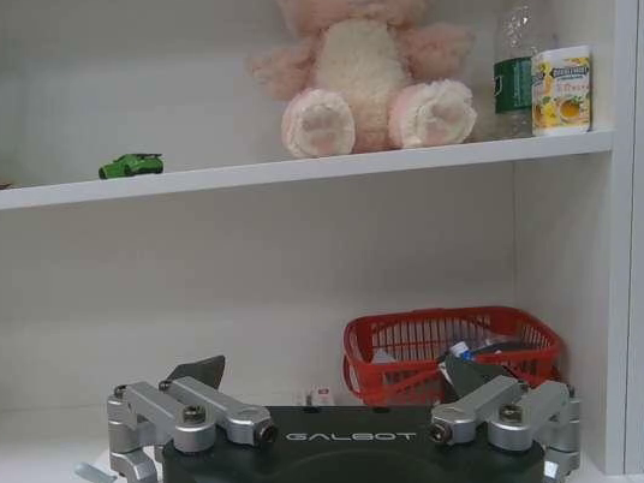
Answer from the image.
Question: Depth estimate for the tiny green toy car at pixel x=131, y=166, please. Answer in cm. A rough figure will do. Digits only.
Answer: 47

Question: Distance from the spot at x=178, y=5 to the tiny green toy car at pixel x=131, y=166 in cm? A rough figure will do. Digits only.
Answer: 30

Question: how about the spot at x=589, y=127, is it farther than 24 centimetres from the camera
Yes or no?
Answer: yes

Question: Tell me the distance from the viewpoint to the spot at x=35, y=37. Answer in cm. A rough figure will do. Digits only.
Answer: 65

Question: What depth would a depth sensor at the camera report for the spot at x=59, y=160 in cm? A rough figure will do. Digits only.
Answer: 68

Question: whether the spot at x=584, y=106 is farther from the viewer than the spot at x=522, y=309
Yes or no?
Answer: no

